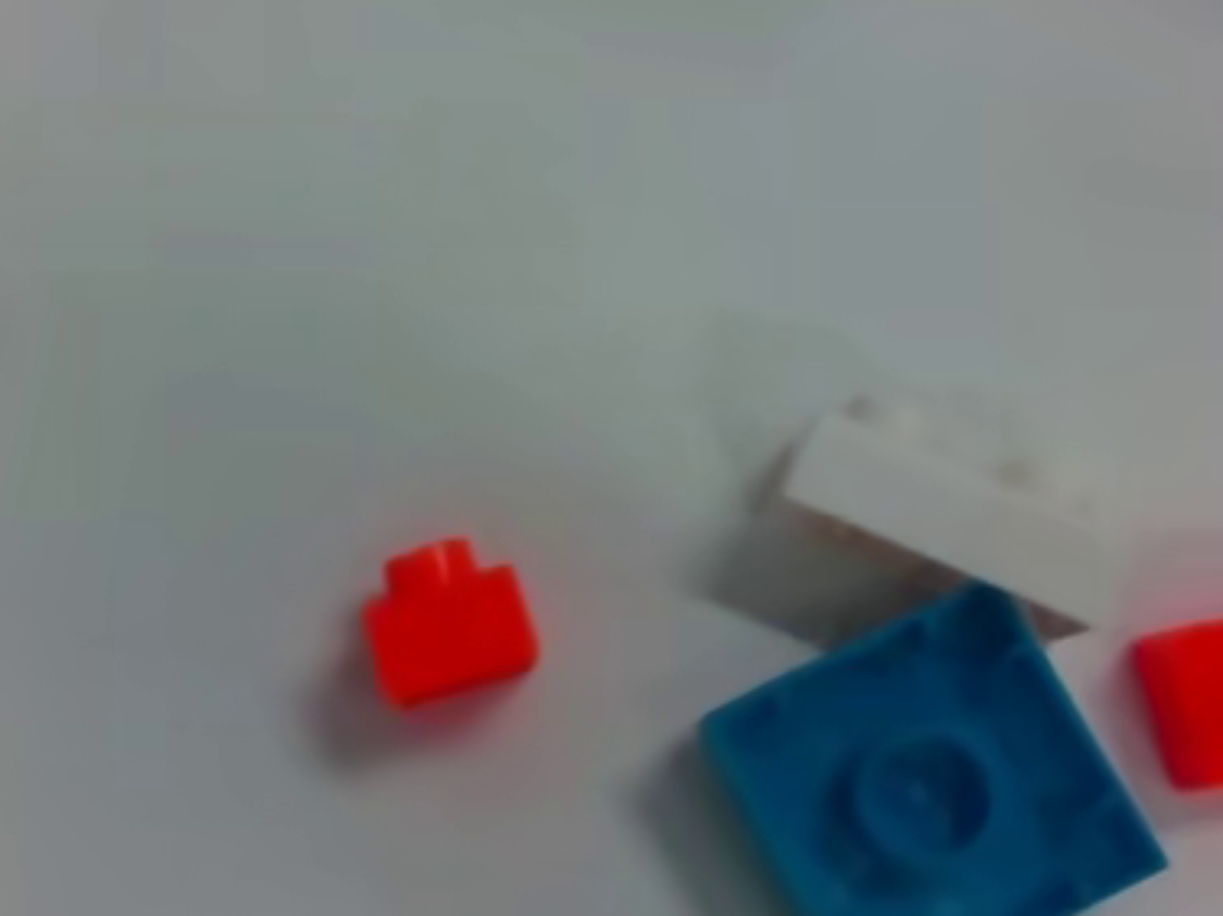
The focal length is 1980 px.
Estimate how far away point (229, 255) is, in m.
0.212
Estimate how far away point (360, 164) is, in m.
0.213
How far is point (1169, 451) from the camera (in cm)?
20.2
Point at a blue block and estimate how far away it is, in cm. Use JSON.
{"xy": [921, 780], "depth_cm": 19.0}
